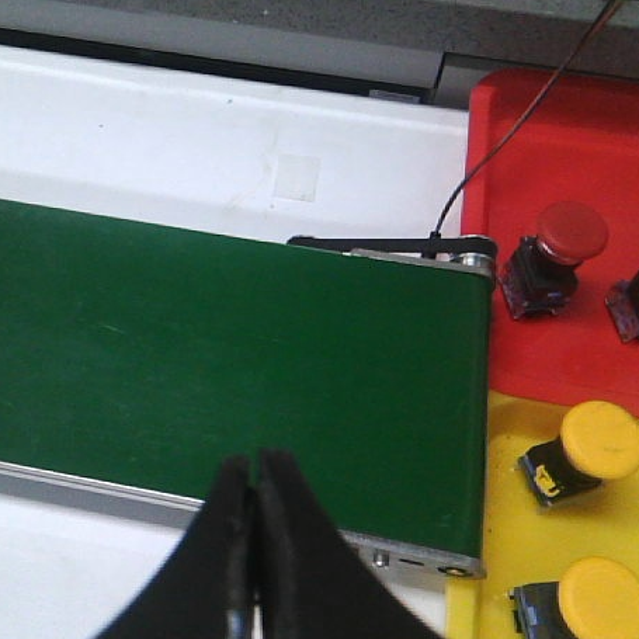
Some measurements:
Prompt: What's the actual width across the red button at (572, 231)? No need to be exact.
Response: Approximately 4 centimeters

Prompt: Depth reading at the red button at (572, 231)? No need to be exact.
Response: Approximately 38 centimeters

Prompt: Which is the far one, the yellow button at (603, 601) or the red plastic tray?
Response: The red plastic tray

